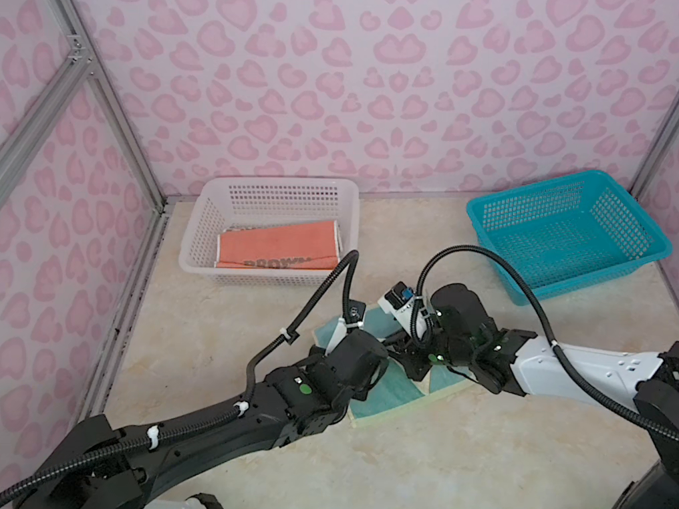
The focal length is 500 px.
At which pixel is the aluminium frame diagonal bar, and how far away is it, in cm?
(75, 65), 90.8 cm
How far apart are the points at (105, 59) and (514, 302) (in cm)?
95.8
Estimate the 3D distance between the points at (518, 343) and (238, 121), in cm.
76.9
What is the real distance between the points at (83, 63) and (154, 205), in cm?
41.2
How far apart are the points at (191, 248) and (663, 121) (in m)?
1.053
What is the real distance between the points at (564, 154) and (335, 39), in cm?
59.4
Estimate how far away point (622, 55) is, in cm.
98.7
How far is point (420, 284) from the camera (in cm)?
76.7
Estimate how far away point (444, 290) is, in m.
0.738
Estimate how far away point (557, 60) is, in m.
1.000
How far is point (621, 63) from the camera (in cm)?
99.9
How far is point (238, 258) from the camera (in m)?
1.051
